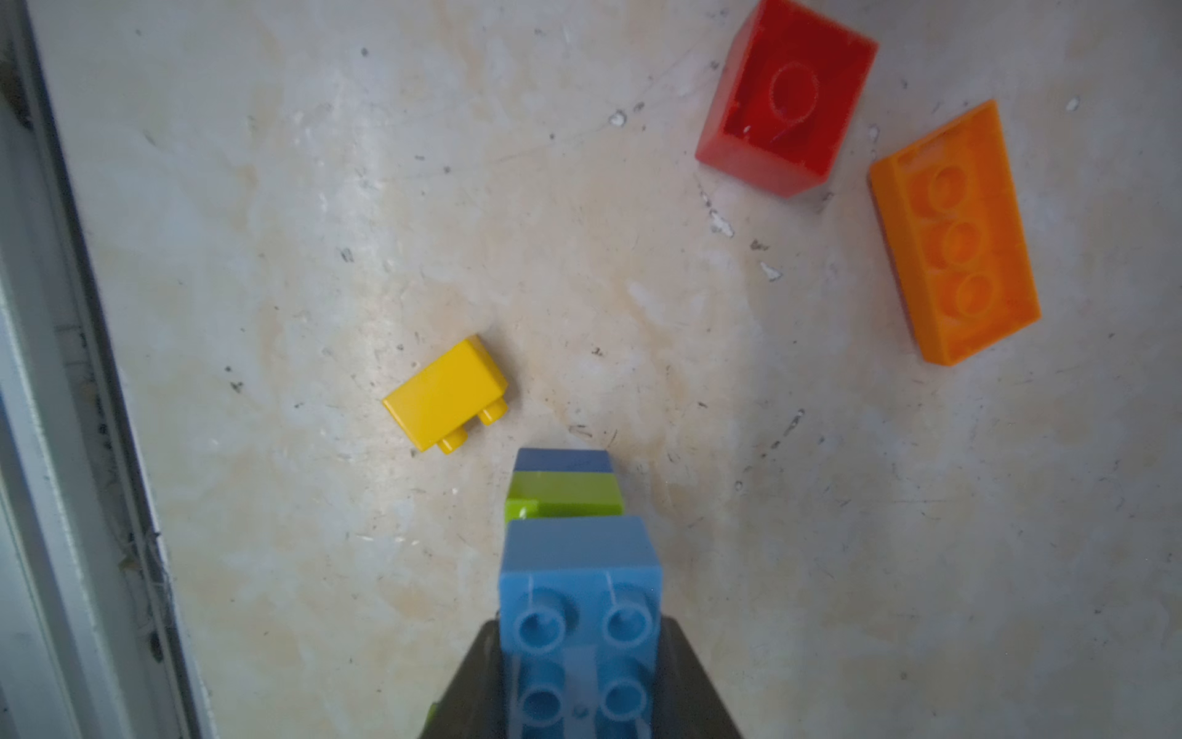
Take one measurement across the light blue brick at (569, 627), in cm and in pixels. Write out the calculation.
Actual size: about 3.1 cm
Edge pixels: (500, 627), (659, 627)
Apparent size = 659 - 500 = 159 px
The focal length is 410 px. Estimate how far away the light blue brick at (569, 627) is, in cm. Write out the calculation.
Distance = focal length * actual size / apparent size = 410 * 3.1 / 159 = 8.0 cm
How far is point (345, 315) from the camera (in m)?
0.132
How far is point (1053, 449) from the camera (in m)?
0.153
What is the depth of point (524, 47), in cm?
11.9
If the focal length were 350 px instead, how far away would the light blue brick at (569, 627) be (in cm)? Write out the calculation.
Distance = focal length * actual size / apparent size = 350 * 3.1 / 159 = 6.8 cm
